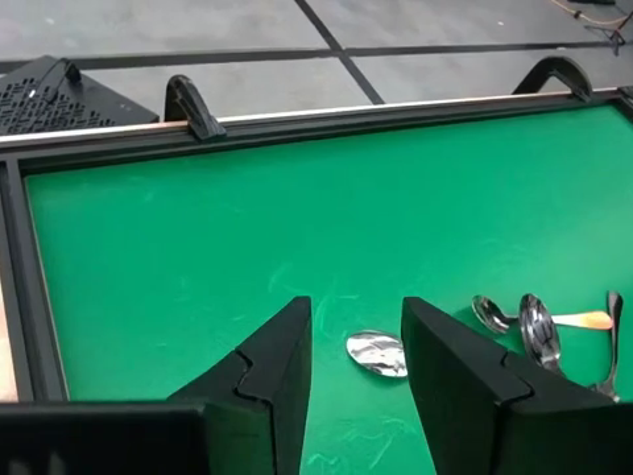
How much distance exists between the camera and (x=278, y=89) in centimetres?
180.7

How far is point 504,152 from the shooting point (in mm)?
523

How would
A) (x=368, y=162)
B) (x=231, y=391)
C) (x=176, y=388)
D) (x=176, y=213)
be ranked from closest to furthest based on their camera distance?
1. (x=231, y=391)
2. (x=176, y=388)
3. (x=176, y=213)
4. (x=368, y=162)

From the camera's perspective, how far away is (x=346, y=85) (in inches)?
77.47

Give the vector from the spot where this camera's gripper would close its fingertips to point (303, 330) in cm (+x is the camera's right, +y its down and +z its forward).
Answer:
(-1.3, -0.2, -2.4)

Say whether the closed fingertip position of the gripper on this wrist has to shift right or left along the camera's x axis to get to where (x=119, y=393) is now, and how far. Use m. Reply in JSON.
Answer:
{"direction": "left", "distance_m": 0.126}

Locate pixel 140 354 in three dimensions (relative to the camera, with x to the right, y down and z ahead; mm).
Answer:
(-110, 73, 265)

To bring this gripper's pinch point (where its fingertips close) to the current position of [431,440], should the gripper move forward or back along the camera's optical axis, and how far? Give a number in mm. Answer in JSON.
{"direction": "back", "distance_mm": 24}

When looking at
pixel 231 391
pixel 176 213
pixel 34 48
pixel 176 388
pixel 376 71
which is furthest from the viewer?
pixel 376 71

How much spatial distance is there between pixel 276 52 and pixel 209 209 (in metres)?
1.813

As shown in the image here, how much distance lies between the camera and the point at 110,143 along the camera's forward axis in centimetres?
34.0

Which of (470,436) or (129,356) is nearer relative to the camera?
(470,436)

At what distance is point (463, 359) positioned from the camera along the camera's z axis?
0.232 feet

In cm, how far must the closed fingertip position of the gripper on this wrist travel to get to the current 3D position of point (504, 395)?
5.2

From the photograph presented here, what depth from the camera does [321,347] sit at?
30.4 centimetres

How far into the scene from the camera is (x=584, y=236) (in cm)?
47.3

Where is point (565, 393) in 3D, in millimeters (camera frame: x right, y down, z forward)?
(35, 22, 59)

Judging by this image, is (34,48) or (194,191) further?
(34,48)

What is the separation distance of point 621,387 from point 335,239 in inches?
11.01

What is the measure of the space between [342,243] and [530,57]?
2.979 m

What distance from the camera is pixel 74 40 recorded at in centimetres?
164.0

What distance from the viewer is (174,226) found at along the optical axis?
329 mm

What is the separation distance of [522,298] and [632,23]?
15.285 ft

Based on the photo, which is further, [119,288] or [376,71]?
[376,71]

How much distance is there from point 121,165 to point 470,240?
321 mm

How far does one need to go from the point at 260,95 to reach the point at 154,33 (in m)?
0.532

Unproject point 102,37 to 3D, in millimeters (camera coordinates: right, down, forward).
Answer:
(-852, -794, 1693)
